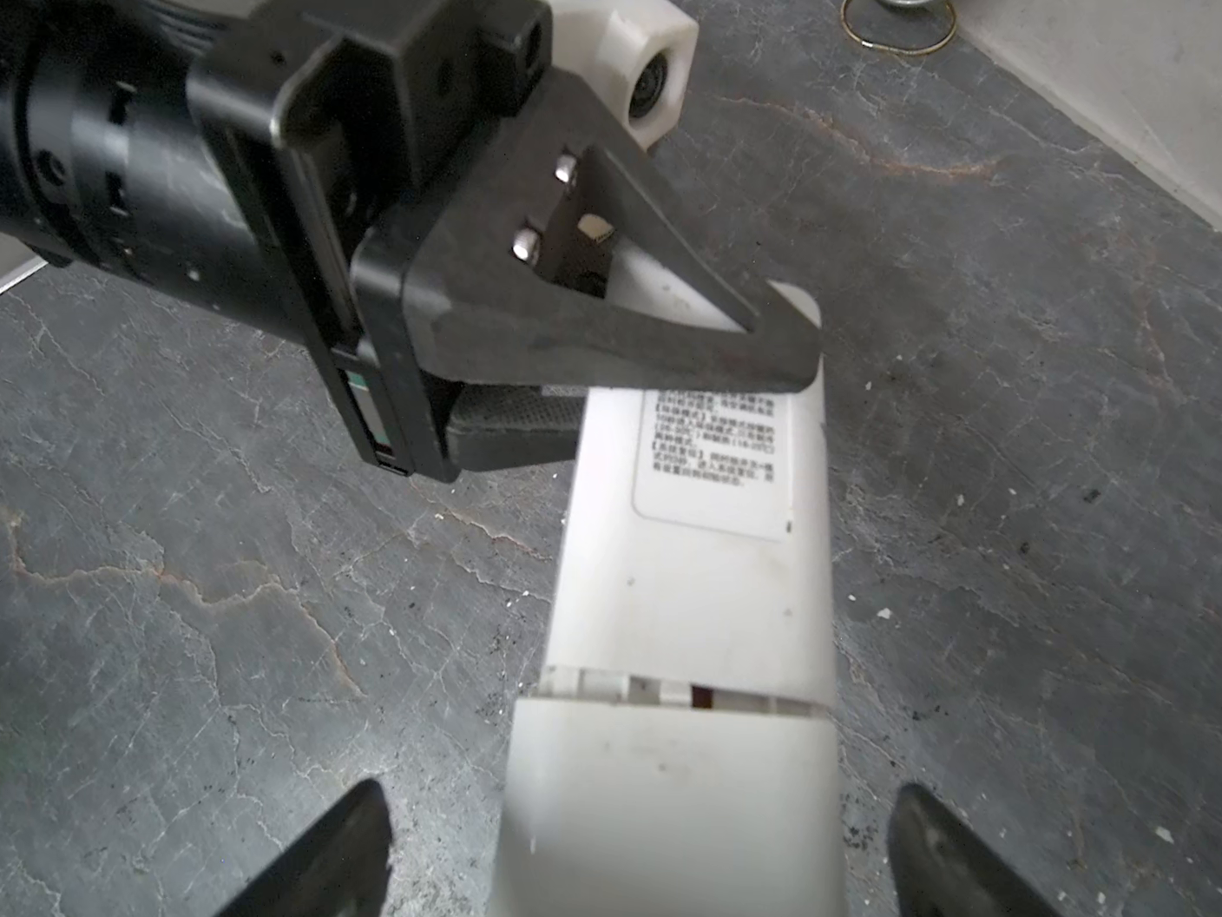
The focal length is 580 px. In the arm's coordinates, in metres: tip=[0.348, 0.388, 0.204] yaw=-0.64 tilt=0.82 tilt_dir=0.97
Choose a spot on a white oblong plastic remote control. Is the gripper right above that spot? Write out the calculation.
White oblong plastic remote control: pixel (692, 583)
Where the gripper would land: (636, 809)
Offset right in the image ~ 0.010 m
Offset up in the image ~ 0.034 m
Image right, in the arm's axes = (cos(yaw), sin(yaw)) = (cos(-0.64), sin(-0.64)) = (0.802, -0.597)
Image up, in the arm's axes = (-sin(yaw), cos(yaw)) = (0.597, 0.802)
Move = offset right * image right + offset up * image up = 0.010 * (0.802, -0.597) + 0.034 * (0.597, 0.802) = (0.028, 0.021) m
Target = tip + move = (0.348, 0.388) + (0.028, 0.021) = (0.376, 0.409) m
Distance to move = sqrt(0.028**2 + 0.021**2) = 0.035 m
Lined up (within 0.02 m)? 0.035 >= 0.02, so no
